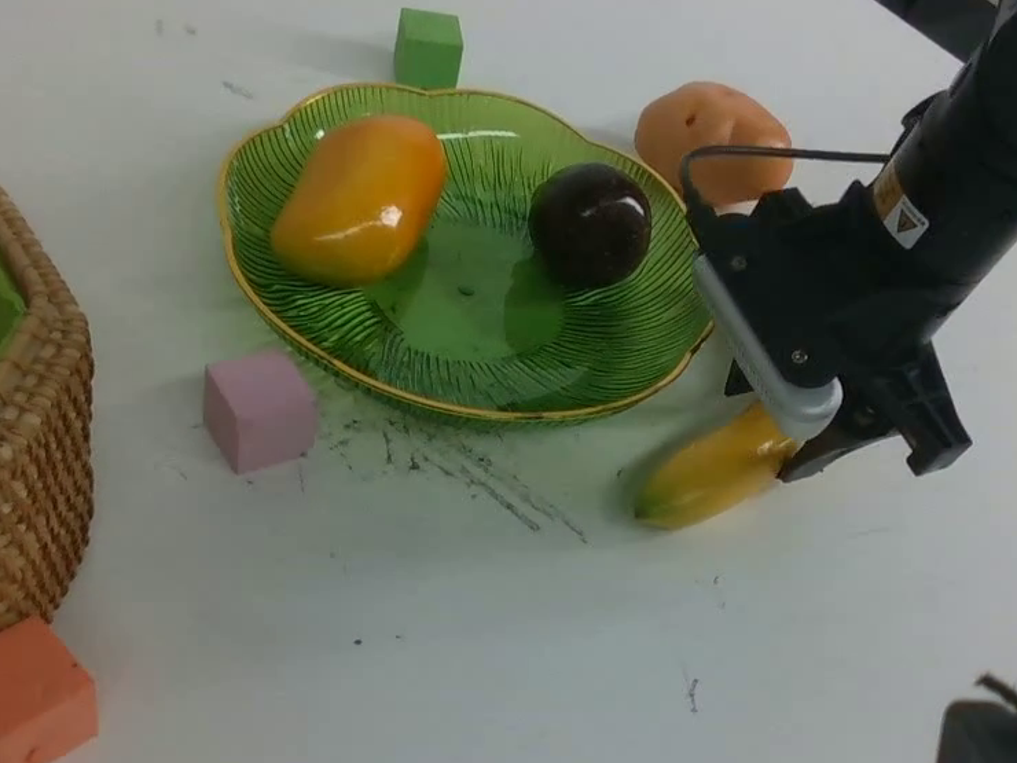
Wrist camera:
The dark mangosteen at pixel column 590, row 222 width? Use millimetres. 61 mm.
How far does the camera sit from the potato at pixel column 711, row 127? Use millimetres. 695 mm.
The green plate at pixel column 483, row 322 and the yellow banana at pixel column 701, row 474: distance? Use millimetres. 143 mm.
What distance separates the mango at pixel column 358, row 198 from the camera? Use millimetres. 579 mm.
